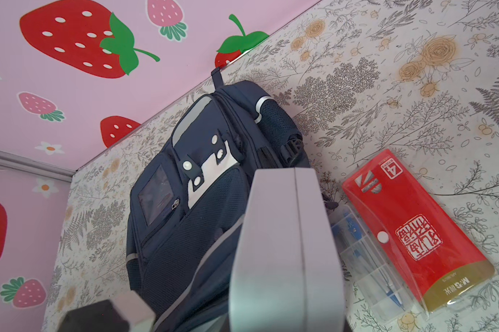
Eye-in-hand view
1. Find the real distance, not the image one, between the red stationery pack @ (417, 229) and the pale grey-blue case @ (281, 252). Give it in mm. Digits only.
263
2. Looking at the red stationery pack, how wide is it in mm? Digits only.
78
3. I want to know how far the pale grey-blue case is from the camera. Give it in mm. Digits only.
68
